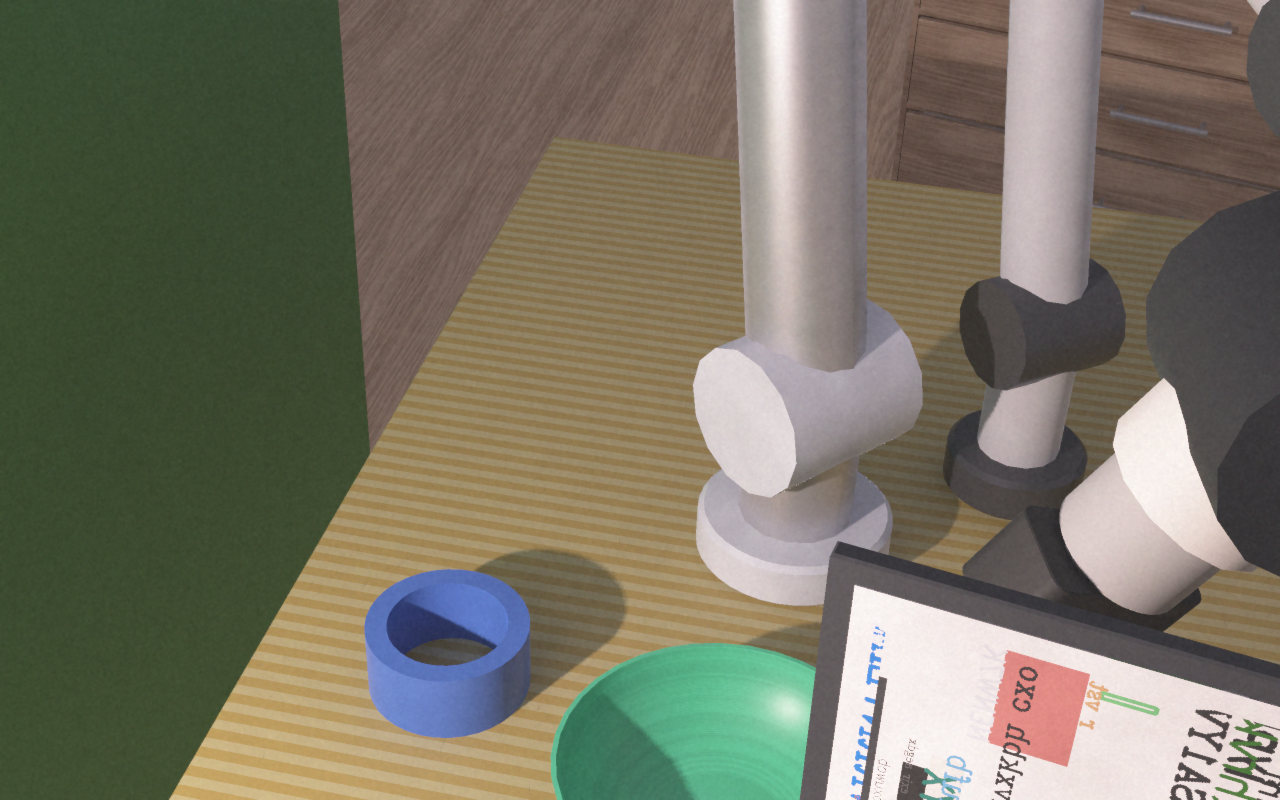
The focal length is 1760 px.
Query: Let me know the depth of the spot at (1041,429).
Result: 1.25 m
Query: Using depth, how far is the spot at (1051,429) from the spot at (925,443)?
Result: 0.12 m
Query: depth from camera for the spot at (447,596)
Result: 1.14 m
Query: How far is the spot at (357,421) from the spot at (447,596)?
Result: 0.88 m
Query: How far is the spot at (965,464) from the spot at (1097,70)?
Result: 0.30 m
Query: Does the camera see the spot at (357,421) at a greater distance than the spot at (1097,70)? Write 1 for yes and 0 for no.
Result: 1
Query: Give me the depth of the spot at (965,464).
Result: 1.28 m
